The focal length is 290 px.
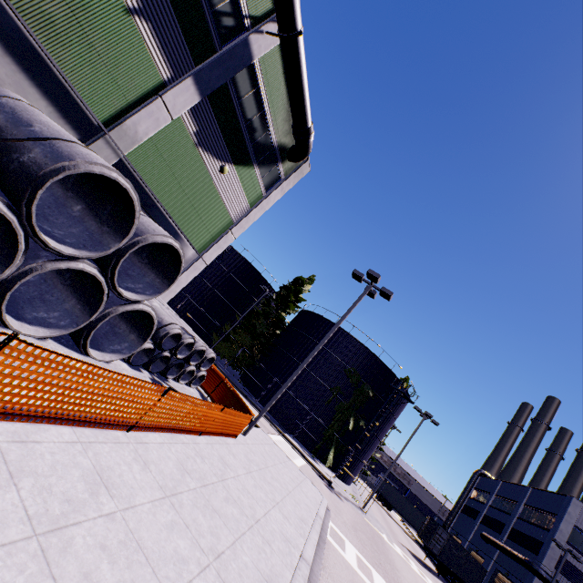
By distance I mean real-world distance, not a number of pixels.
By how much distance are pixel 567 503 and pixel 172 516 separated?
146 ft

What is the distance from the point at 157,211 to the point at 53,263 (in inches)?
353

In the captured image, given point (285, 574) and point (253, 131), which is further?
point (253, 131)

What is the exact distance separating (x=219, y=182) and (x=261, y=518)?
14733 mm

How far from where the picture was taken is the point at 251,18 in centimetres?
1233

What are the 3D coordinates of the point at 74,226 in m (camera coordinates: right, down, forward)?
(-5.13, -1.54, 6.88)

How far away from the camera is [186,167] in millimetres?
13844

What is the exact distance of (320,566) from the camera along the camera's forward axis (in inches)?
330

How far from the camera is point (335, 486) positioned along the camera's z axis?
2397 centimetres

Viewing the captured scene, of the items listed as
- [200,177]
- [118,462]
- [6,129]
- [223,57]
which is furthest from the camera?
[200,177]

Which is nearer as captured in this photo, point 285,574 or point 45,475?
point 45,475

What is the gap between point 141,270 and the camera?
8844mm

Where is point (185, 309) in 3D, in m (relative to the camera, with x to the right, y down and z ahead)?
(-14.12, 2.36, 38.78)

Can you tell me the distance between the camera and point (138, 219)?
6676 mm

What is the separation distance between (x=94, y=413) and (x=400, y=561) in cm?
2428

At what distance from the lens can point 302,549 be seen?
7785 mm

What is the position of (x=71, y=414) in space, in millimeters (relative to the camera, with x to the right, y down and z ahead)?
(-3729, 2077, 4941)

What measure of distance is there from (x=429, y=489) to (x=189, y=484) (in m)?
87.9

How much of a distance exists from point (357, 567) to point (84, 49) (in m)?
20.4

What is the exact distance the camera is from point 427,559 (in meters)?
35.0

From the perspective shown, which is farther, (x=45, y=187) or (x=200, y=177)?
(x=200, y=177)

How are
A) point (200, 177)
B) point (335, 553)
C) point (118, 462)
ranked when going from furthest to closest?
point (200, 177) → point (335, 553) → point (118, 462)

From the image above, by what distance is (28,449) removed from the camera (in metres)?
3.70
